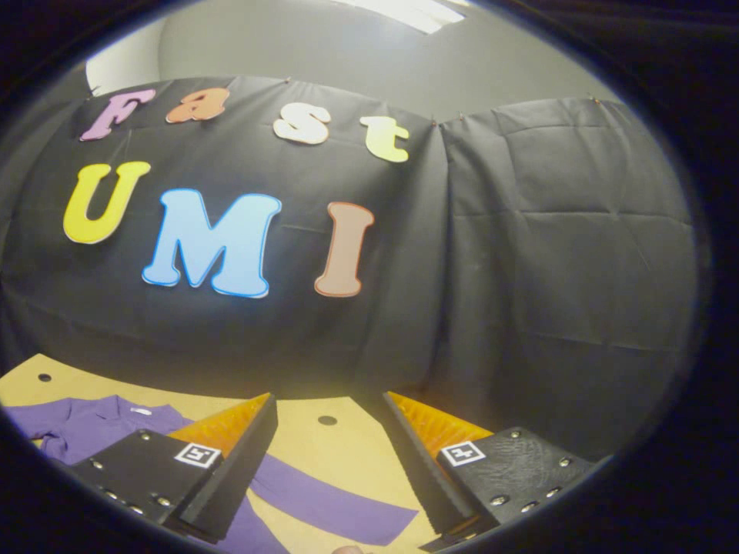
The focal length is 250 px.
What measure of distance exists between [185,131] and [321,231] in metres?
0.61

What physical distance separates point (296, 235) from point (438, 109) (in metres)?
1.18

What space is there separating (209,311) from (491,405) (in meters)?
0.83

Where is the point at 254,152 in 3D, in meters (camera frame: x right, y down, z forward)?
(-0.333, -0.438, 0.606)

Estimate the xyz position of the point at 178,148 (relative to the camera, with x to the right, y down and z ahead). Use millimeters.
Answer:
(-557, -461, 484)

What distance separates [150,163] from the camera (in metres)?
0.44

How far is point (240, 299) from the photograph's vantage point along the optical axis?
0.56m

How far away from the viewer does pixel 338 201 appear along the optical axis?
0.71m

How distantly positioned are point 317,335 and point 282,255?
0.28 meters

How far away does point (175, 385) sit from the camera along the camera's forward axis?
459 mm

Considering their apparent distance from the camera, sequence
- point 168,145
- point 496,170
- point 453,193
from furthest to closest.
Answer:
point 453,193, point 496,170, point 168,145

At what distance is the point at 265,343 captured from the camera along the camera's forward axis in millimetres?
599

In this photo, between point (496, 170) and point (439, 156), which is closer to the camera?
point (496, 170)

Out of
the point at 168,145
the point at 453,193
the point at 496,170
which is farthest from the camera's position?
the point at 453,193

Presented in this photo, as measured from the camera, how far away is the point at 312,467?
13.44 inches

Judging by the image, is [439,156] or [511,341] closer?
[511,341]

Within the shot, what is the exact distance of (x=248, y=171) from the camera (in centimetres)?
59.3

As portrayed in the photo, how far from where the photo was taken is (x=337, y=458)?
1.268ft

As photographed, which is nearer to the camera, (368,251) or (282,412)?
(282,412)

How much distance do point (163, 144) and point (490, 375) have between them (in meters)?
1.27

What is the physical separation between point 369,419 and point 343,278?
1.543ft

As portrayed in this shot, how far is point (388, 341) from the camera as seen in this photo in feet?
2.52

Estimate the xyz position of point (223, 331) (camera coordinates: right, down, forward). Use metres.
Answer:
(-0.371, 0.160, 0.541)
